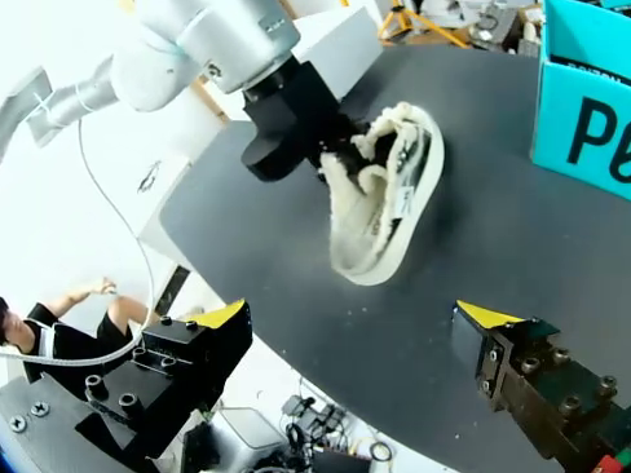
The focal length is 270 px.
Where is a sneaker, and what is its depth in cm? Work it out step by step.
Position in the image: (384, 213)
Edge pixels: (321, 165), (422, 211)
Size in pixels = √((422 − 321)² + (211 − 165)²) = 111 px
Actual size ≈ 12.4 cm
Depth = focal length × actual size ÷ size in pixels = 270 × 12.4 ÷ 111 = 30.2 cm
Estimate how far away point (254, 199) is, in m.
0.47
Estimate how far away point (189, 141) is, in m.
1.33
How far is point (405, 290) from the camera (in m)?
0.29
